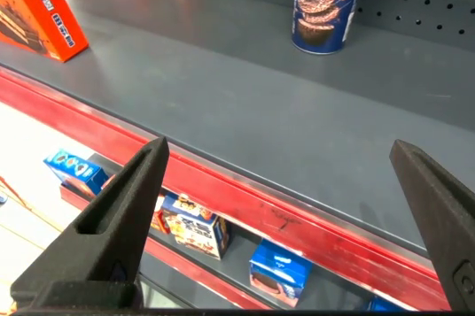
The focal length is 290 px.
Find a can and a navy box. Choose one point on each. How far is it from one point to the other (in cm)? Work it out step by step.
Can: at (324, 14), depth ≈ 33.6 cm
Navy box: at (281, 270), depth ≈ 48.6 cm
Offset across the image ≈ 35.8 cm
Depth offset = 48.6 - 33.6 = 15.0 cm
Total distance = √(offset across the image² + depth offset²) = √(35.8² + 15.0²) = 38.8 cm
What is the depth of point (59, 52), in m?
0.345
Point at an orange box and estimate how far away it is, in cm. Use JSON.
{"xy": [30, 22], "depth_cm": 31.9}
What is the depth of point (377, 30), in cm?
42.4
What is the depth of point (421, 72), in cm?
37.2
